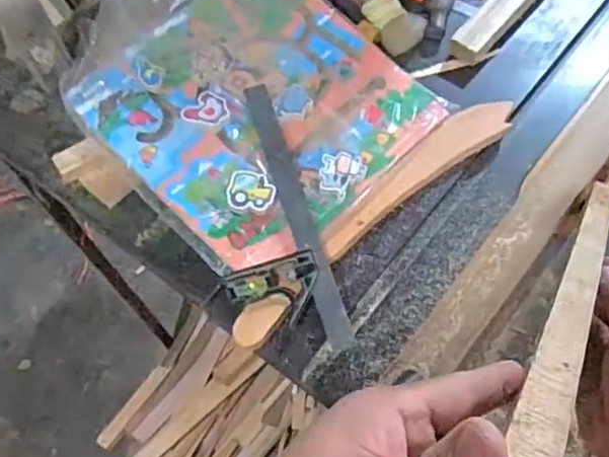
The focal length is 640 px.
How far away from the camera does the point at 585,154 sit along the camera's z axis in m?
0.66

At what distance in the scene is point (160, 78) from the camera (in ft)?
2.38

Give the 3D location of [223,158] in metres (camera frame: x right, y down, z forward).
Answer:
(-0.083, -0.070, 0.695)

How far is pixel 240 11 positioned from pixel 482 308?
436mm

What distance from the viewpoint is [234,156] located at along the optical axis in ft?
2.28

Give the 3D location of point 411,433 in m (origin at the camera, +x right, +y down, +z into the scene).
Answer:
(0.041, 0.079, 0.235)

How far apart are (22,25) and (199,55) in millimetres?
176

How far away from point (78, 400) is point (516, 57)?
1238 millimetres

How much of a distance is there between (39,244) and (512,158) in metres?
1.31

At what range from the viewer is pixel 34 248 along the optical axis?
1.66 metres

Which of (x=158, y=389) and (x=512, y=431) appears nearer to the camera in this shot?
(x=512, y=431)

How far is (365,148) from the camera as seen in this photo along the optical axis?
702 millimetres

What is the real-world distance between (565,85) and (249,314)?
460mm

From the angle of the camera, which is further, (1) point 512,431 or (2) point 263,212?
(2) point 263,212

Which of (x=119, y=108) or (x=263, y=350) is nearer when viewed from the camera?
(x=263, y=350)

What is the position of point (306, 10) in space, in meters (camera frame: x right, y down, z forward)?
(0.006, -0.246, 0.778)

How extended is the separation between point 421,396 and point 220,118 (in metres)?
0.51

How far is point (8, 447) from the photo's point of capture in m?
1.49

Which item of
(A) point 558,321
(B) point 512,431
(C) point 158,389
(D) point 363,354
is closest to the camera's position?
(B) point 512,431

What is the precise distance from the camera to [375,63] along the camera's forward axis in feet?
2.49

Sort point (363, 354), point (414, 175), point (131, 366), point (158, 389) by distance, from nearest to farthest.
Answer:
point (363, 354) < point (414, 175) < point (158, 389) < point (131, 366)

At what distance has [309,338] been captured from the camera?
624 mm

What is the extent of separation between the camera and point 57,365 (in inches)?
61.14
